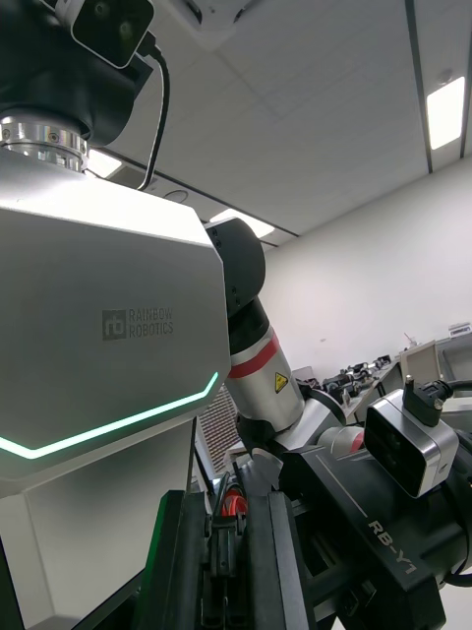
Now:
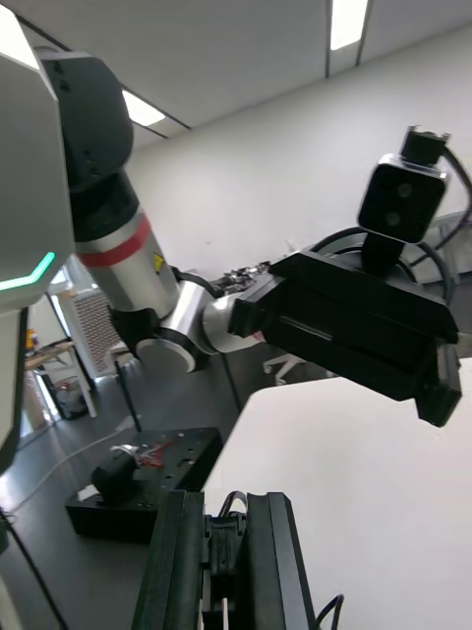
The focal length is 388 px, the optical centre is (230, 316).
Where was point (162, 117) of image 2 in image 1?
[273, 229]
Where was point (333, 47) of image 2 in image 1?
[434, 147]
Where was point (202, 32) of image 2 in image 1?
[305, 158]
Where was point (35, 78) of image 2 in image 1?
[211, 253]
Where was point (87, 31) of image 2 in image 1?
[210, 174]
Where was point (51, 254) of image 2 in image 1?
[216, 374]
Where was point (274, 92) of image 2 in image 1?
[378, 194]
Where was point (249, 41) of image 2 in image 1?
[349, 157]
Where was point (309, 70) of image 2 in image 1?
[411, 170]
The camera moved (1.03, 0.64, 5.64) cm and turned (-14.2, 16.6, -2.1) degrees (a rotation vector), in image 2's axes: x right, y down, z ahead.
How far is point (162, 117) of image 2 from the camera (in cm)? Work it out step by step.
Match in image 1: (273, 229)
Lens distortion: small
Without the rotation = (273, 229) rotated by (14.2, -16.6, 2.1) degrees = (163, 117)
Disparity in x = 163 − 162 = 1 px, too small to triangulate
Depth ≈ 486.7 cm
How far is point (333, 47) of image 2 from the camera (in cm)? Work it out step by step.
Match in image 1: (434, 147)
Lens distortion: small
Without the rotation = (434, 147) rotated by (14.2, -16.6, 2.1) degrees = (332, 50)
Disparity in y = 50 − 47 = 3 px, too small to triangulate
Depth ≈ 404.4 cm
